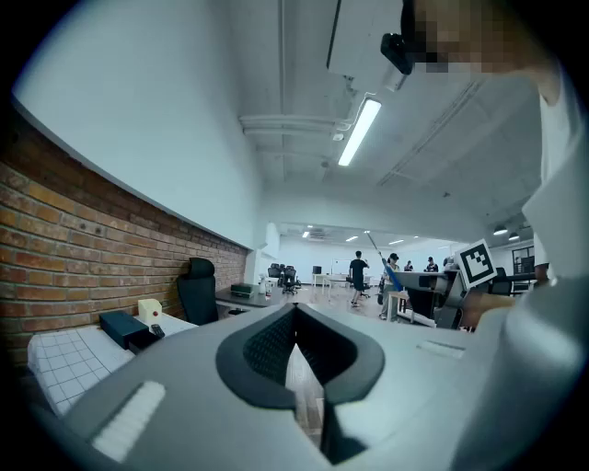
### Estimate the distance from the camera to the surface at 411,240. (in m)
5.05

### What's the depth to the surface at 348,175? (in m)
3.23

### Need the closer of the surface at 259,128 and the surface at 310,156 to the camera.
surface at 259,128

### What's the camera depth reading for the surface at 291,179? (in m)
3.28

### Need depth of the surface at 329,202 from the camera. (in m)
3.21

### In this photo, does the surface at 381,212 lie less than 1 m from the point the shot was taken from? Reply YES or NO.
NO

